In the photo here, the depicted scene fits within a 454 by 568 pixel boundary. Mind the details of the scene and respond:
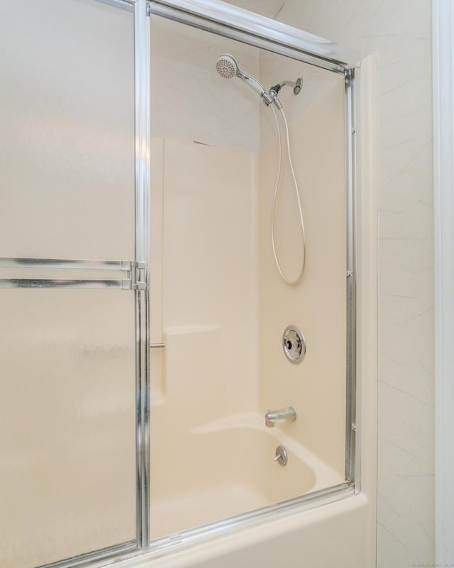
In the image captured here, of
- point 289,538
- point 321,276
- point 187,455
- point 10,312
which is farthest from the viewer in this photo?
point 187,455

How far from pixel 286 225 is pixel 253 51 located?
1052mm

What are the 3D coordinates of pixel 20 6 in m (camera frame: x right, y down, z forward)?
(-0.45, -0.61, 0.73)

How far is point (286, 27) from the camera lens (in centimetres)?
100

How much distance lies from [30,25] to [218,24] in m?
0.48

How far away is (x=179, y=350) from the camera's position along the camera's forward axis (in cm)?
161

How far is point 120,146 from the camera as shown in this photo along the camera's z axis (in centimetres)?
81

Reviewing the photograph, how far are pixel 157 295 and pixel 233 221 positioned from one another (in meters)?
0.56

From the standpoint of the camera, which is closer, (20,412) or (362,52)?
(20,412)

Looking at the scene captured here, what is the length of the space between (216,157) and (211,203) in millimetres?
240

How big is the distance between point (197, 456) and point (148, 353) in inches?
39.2

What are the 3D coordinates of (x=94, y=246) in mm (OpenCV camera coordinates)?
(-316, -89, 790)

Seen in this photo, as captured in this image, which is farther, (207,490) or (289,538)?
(207,490)

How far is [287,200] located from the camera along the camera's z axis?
1.51m

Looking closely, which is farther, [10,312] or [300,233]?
[300,233]

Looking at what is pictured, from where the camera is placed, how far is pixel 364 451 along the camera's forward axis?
1.06 metres

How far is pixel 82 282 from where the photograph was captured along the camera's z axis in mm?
783

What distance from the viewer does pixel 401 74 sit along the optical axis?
3.20ft

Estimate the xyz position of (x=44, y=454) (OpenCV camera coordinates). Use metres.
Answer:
(-0.41, 0.38, 0.75)

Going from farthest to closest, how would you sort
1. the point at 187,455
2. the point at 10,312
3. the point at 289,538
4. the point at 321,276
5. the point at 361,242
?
the point at 187,455
the point at 321,276
the point at 361,242
the point at 289,538
the point at 10,312

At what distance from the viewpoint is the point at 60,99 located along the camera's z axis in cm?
76

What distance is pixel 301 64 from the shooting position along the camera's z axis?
1466 mm

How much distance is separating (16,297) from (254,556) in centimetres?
88
